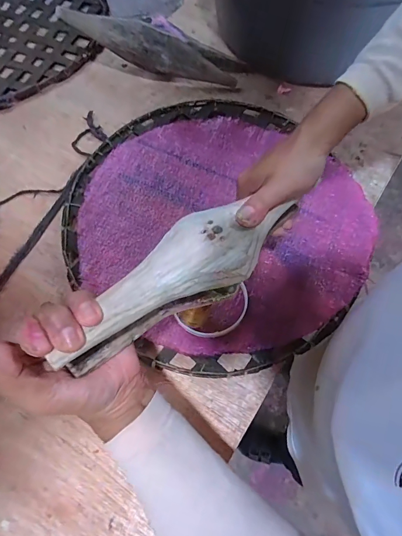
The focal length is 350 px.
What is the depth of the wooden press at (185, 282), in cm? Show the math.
Edge pixels: (47, 367), (296, 202)
Physical size ≈ 23.1 cm
Size in the image = √((296 - 47)² + (367 - 202)²) = 299 px
Distance = focal length × physical size / size in the image = 350 × 23.1 / 299 = 27.0 cm
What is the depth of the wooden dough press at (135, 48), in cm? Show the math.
Edge pixels: (58, 8), (235, 86)
Physical size ≈ 28.8 cm
Size in the image = √((235 - 58)² + (86 - 8)²) = 193 px
Distance = focal length × physical size / size in the image = 350 × 28.8 / 193 = 52.2 cm
